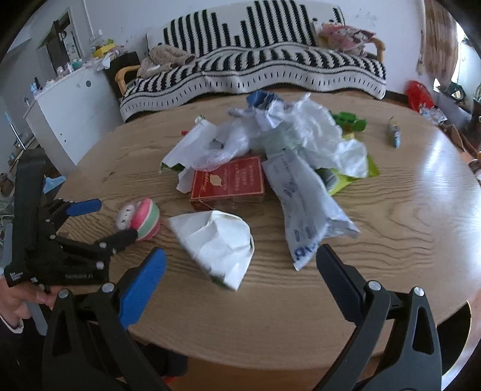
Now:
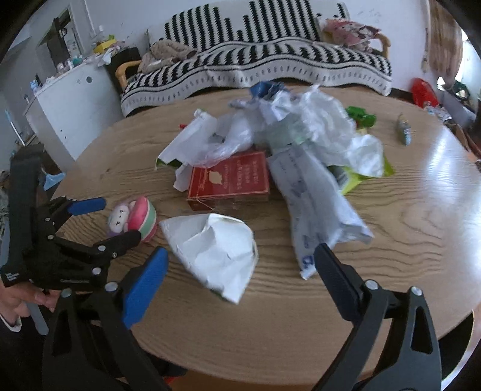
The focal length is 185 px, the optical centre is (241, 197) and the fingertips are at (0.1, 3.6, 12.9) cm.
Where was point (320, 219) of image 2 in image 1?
[309, 216]
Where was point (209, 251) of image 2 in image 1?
[212, 242]
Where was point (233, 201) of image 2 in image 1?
[232, 201]
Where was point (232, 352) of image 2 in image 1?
[232, 339]
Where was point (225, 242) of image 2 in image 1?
[226, 235]
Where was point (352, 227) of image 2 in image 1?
[338, 223]
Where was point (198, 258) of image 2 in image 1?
[203, 248]
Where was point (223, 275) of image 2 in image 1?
[224, 263]
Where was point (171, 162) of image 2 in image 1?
[174, 166]
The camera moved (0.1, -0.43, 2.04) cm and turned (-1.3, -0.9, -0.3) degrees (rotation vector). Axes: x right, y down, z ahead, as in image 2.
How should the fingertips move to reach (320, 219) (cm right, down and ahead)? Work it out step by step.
In image 1: (309, 216)
Lens distortion: small
With the camera's turn undone = (309, 216) rotated by (1.3, 0.9, 0.3) degrees = (312, 212)
Disparity in x = 312 − 320 = -8 px, too small to triangulate
Depth by eye ≈ 13.3 cm
Right of the camera ≈ 6.1 cm
Down from the camera ≈ 1.7 cm
From the fingertips = (right, down, depth) − fingertips = (6.1, 1.7, 13.3) − (0.1, 3.6, 12.9) = (6.0, -1.9, 0.4) cm
Would the fingertips close on that exact spot? no
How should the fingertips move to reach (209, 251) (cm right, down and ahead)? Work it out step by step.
In image 1: (212, 242)
Lens distortion: small
With the camera's turn undone = (212, 242) rotated by (1.3, 0.9, 0.3) degrees = (215, 237)
Disparity in y = 237 − 251 = -14 px
Pixels from centre = 237 − 197 = 40 px
Depth = (focal length × move down − pixels from centre × move ahead) ÷ disparity = (185 × (-0.43) − 40 × 2.04) ÷ (-14) = (-79.55 − 81.6) ÷ (-14) = -161.15 ÷ (-14) = 11.5 cm
Right of the camera ≈ -2.1 cm
Down from the camera ≈ 3.5 cm
From the fingertips = (right, down, depth) − fingertips = (-2.1, 3.5, 11.5) − (0.1, 3.6, 12.9) = (-2.2, -0.1, -1.4) cm
Would the fingertips close on that exact spot? maybe
